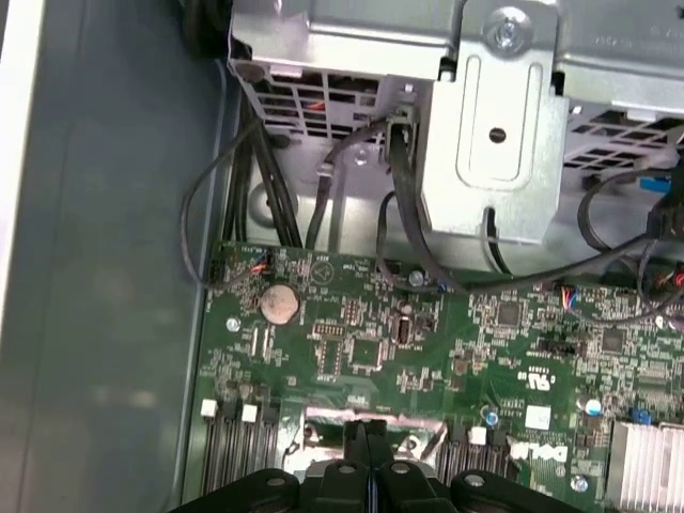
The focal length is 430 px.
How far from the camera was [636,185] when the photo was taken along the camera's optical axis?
0.244 metres

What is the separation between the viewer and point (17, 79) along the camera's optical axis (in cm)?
9.1

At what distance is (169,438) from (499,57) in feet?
0.716

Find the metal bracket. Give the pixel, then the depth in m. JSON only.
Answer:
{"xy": [497, 140], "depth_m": 0.147}

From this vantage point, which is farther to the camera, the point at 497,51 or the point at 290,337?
the point at 290,337

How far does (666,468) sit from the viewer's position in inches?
8.65

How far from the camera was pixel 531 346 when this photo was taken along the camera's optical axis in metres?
0.228

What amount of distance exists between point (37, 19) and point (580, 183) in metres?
0.258

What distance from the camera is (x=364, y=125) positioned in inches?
8.16

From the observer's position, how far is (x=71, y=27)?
10.3 cm

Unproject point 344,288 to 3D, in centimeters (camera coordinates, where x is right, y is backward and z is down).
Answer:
(0.2, -22.8, 1.4)

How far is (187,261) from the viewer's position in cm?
19.0

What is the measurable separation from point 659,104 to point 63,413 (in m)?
0.219

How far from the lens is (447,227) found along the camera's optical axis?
146mm

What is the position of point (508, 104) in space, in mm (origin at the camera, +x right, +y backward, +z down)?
(58, -146, -55)

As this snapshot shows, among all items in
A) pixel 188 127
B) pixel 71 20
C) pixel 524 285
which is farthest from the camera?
pixel 524 285

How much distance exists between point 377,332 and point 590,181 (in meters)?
0.153

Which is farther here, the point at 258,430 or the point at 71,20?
the point at 258,430
